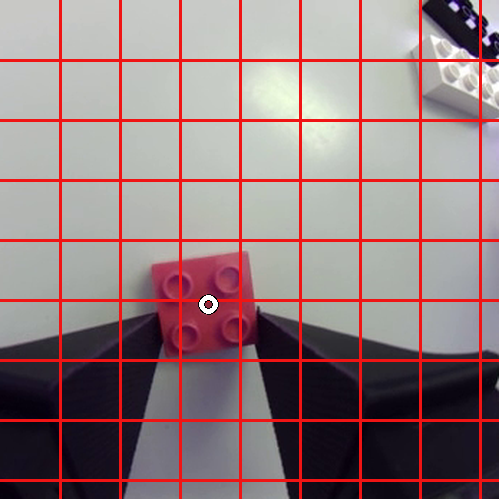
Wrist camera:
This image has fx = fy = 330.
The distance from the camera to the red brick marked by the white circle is 10 cm.
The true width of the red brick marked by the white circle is 3 cm.
